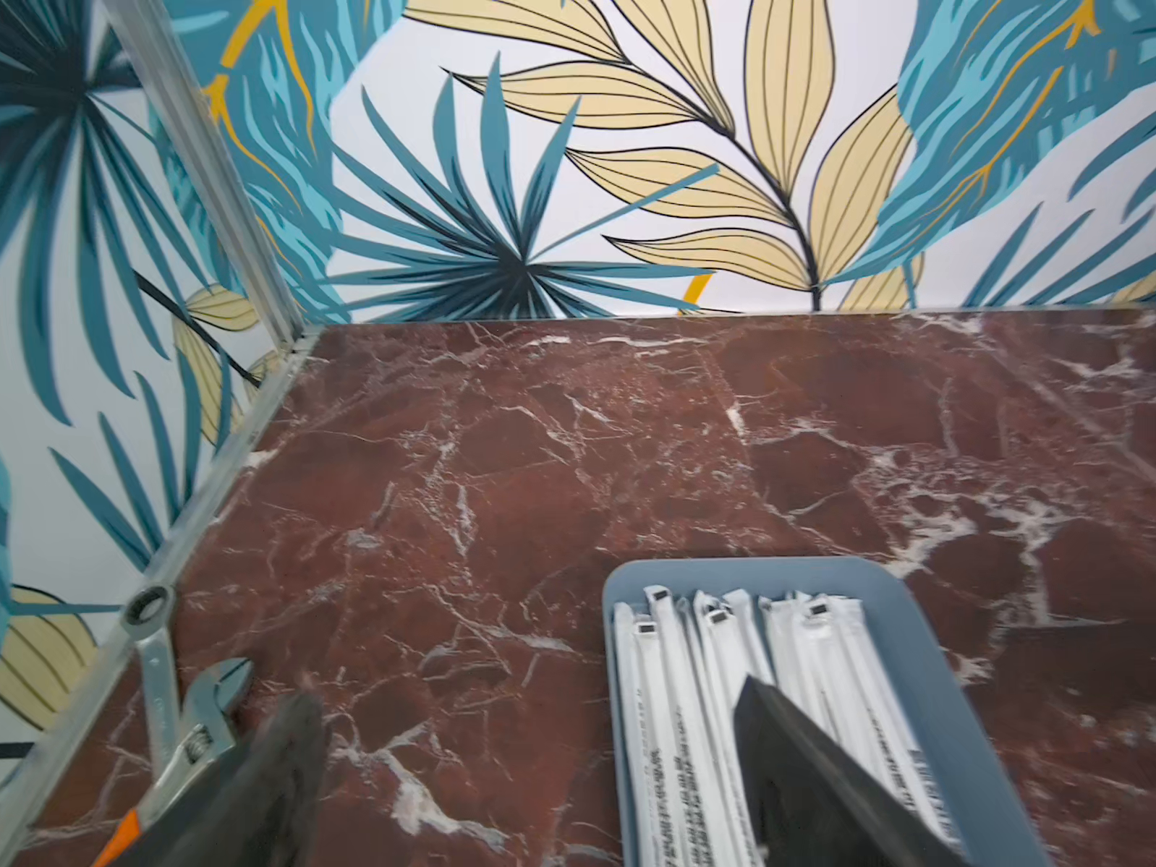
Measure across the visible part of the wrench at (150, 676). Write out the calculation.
Real size ≈ 13.1 cm
Opposite edges: (147, 587), (155, 778)
Size in the image = √((155 − 147)² + (778 − 587)²) = 191 px
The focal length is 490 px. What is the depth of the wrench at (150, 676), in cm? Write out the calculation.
Depth = focal length × real size ÷ size in the image = 490 × 13.1 ÷ 191 = 33.6 cm
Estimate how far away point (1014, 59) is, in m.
0.427
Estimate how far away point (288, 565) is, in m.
0.384
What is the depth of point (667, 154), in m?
0.487
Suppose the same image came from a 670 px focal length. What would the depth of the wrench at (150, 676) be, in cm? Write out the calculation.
Depth = focal length × real size ÷ size in the image = 670 × 13.1 ÷ 191 = 46.0 cm
